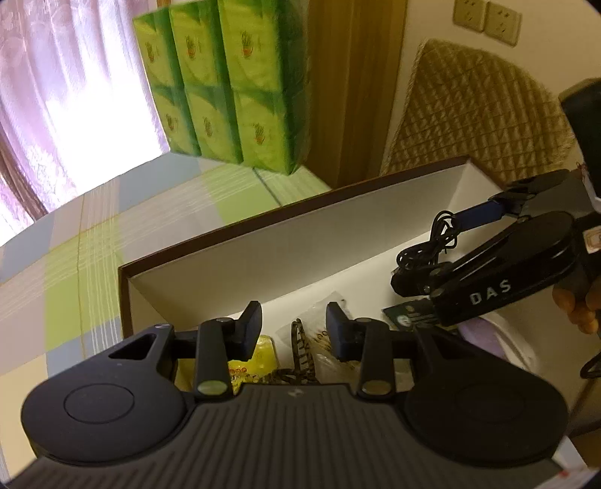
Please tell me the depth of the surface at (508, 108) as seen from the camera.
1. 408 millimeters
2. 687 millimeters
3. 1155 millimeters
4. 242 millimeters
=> 1. 408 millimeters
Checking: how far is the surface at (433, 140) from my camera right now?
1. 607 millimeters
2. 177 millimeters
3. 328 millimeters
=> 1. 607 millimeters
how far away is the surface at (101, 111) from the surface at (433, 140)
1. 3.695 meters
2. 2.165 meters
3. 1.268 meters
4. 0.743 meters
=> 3. 1.268 meters
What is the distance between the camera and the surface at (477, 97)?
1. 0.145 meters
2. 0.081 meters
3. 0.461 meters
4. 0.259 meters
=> 3. 0.461 meters
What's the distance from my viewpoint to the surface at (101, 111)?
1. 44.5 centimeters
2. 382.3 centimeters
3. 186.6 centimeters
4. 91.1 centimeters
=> 4. 91.1 centimeters
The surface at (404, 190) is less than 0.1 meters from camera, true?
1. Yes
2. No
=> 2. No
